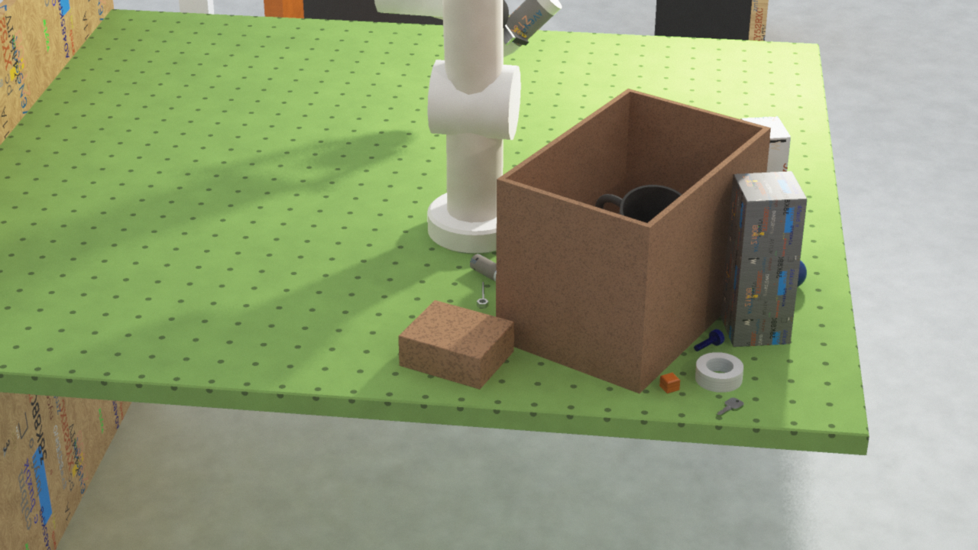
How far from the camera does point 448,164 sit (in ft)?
7.17

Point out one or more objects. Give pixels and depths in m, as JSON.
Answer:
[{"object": "bolt", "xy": [713, 339], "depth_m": 2.006}]

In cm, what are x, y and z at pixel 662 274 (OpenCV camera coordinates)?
(19.6, 0.0, 188.4)

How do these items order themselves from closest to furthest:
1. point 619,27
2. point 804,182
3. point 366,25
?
1. point 804,182
2. point 366,25
3. point 619,27

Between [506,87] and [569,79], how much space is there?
1.938 feet

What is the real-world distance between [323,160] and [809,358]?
2.640ft

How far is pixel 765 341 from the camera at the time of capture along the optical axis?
2.01m

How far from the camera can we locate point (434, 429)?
10.197ft

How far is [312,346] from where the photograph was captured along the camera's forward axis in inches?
79.19

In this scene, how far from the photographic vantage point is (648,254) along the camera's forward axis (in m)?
1.83

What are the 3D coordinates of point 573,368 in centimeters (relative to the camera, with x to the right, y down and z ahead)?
(10.0, 11.0, 197.2)

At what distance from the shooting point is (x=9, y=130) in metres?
2.50

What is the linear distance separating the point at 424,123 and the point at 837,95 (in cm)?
210.5

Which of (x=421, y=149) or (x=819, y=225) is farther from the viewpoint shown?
(x=421, y=149)

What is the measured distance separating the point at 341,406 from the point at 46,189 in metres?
0.67

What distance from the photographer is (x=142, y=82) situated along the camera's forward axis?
2658mm

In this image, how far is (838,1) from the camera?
16.175ft

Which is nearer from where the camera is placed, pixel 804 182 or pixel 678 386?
pixel 678 386
